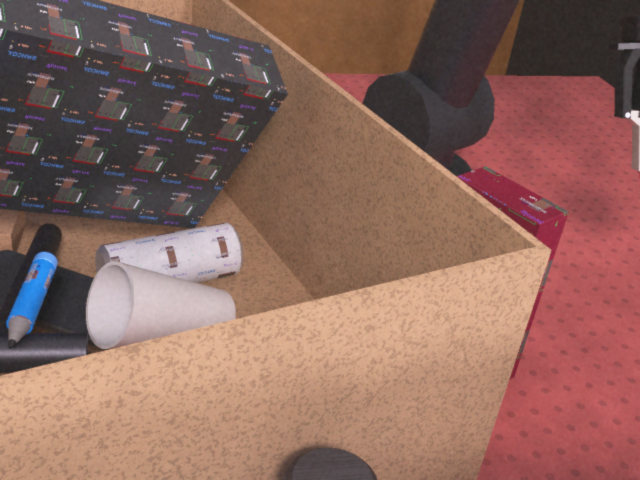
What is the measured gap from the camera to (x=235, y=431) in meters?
0.45

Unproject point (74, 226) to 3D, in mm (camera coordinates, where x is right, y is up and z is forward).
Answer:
(-261, 14, 860)

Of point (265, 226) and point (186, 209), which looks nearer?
point (186, 209)

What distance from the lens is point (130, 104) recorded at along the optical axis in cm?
63.8

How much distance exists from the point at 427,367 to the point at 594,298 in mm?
420

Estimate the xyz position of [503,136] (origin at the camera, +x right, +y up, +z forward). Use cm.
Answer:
(27.2, 15.4, 120.0)

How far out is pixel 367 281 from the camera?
0.71 metres

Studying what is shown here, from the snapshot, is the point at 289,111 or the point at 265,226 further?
the point at 265,226

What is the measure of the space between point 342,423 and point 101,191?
1.098 feet

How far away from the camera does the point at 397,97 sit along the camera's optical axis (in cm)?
92.4

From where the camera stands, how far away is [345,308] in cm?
44.4

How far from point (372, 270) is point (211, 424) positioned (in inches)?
11.21

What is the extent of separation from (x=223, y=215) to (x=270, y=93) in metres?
0.27

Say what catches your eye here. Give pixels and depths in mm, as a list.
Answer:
- can (181,253): 761 mm
- marker (30,297): 548 mm

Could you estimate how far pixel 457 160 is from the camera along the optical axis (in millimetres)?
1032

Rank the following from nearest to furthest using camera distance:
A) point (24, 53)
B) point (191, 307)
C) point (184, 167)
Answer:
point (24, 53) → point (191, 307) → point (184, 167)

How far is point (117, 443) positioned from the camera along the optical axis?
41.3cm

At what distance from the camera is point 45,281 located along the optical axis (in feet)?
1.87
